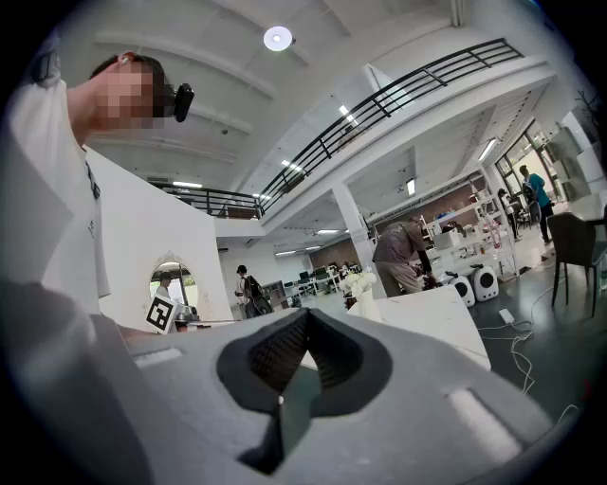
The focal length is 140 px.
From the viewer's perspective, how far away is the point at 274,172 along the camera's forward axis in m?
6.55

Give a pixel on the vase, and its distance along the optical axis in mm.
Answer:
(367, 306), 502 mm

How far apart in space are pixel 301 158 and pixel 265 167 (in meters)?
3.25

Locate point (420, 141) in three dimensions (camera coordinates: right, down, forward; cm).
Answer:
(175.2, -150.8, 158.8)

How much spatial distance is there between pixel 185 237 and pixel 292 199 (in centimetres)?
217.7

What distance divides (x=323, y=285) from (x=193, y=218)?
5.51 meters

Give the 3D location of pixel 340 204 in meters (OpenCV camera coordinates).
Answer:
(0.587, -0.604, 2.352)

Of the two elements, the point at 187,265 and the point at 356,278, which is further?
the point at 187,265

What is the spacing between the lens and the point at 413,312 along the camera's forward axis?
1.901 ft

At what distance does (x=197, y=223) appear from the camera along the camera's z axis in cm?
138.5

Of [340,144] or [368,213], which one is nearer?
[340,144]

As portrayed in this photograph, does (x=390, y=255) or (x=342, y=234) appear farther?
(x=342, y=234)

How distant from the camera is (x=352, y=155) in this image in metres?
2.12

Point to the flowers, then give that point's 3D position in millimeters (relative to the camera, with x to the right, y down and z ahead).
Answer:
[358, 281], at (202, 162, 520)

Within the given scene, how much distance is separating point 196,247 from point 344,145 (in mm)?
2990

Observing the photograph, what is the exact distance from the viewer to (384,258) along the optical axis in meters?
1.44

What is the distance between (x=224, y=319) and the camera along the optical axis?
1254 mm

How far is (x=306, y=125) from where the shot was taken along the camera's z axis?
4.53m

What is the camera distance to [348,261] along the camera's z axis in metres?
5.86
